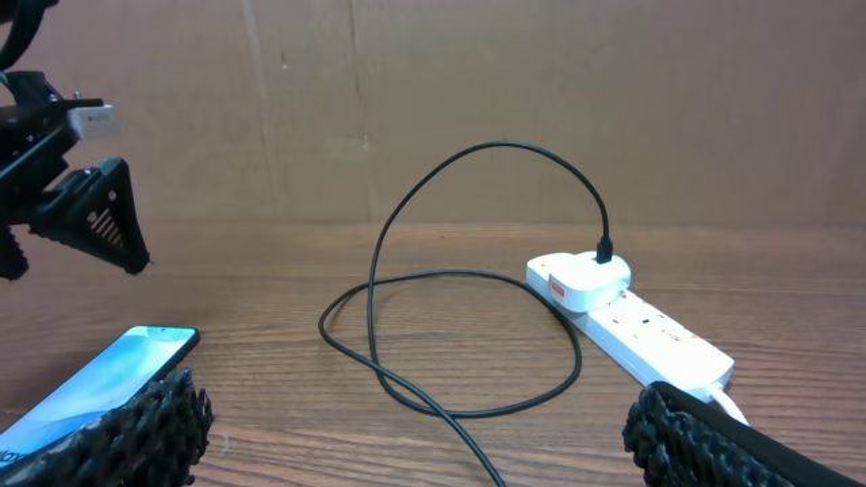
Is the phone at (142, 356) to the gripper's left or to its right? Left.
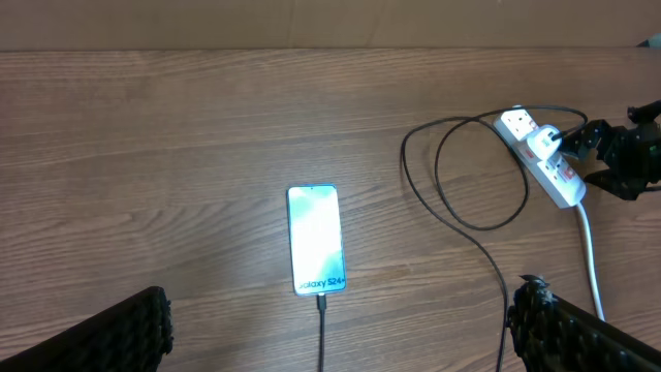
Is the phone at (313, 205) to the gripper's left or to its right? Left.
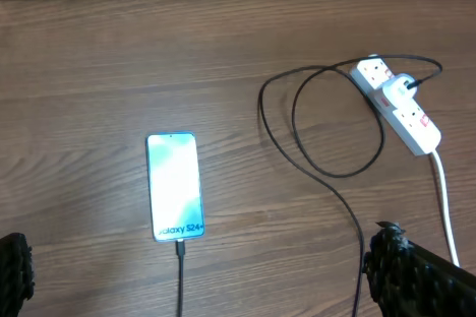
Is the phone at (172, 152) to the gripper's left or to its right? Left.
